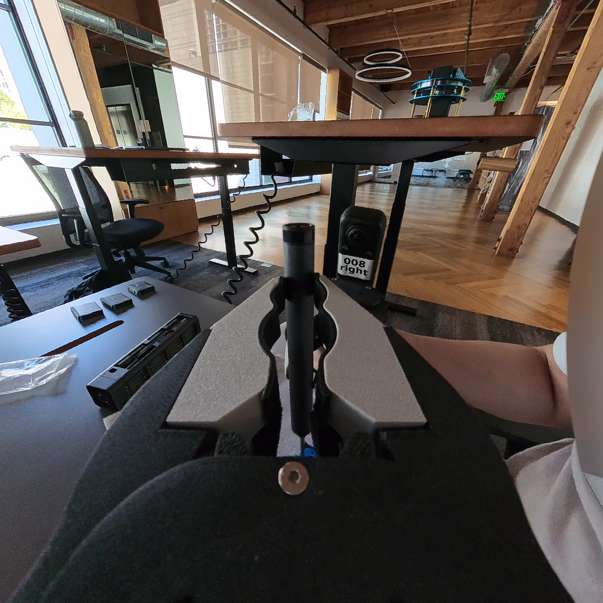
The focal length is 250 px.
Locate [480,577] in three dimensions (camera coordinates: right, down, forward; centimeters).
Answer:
(2.7, 4.2, 3.9)

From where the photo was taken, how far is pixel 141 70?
2.50m

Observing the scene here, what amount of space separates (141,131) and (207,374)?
3.57m

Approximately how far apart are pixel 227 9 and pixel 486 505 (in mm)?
5492

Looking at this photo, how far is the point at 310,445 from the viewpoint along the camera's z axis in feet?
0.81

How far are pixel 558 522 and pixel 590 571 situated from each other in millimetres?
33

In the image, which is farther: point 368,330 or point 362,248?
point 362,248

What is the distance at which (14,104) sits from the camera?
90.68 inches

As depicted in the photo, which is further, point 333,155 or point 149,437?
point 333,155

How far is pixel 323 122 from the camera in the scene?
586 millimetres

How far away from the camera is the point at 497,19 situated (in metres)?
4.45

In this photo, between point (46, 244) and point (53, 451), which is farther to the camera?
point (46, 244)

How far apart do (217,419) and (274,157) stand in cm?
96.3

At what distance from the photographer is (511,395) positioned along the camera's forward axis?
0.999ft

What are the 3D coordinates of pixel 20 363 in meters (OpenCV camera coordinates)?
(-0.407, 0.089, 0.367)

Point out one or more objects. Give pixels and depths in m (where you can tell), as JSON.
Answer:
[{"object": "clear plastic bag", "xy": [32, 368]}, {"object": "long black case", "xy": [143, 359], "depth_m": 0.338}, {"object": "slim dark electric screwdriver", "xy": [298, 326], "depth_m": 0.141}, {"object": "dark bench", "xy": [49, 440], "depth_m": 0.279}]

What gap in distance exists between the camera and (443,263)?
2.77 metres

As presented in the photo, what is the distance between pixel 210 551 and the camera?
0.04m
